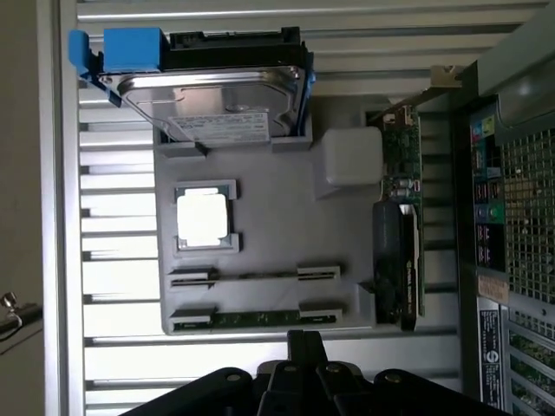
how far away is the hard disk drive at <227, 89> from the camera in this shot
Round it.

17 centimetres

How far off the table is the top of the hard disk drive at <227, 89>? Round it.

17 centimetres

